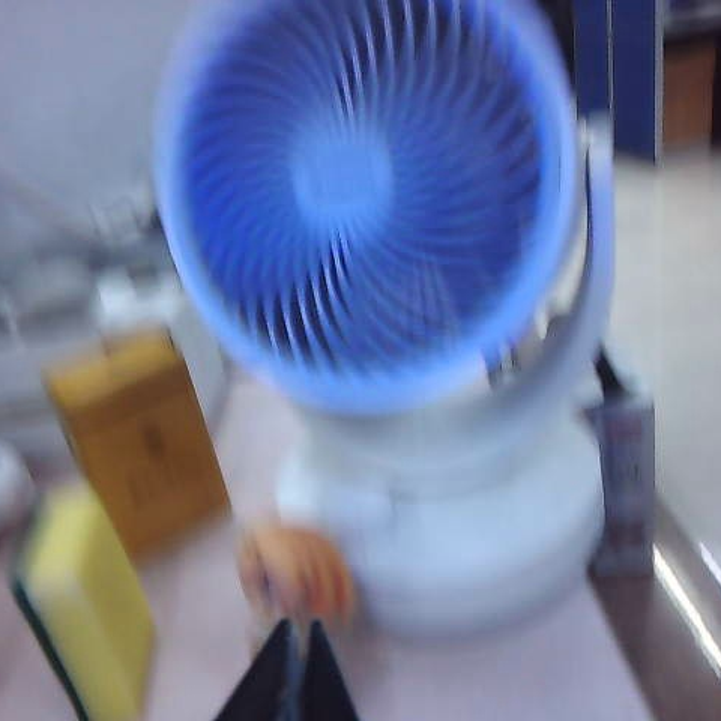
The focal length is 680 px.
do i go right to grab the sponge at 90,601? No
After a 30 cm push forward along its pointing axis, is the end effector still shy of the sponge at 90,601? No
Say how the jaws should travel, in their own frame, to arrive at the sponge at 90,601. 12.9 cm left, 20.0 cm down, 16.3 cm forward
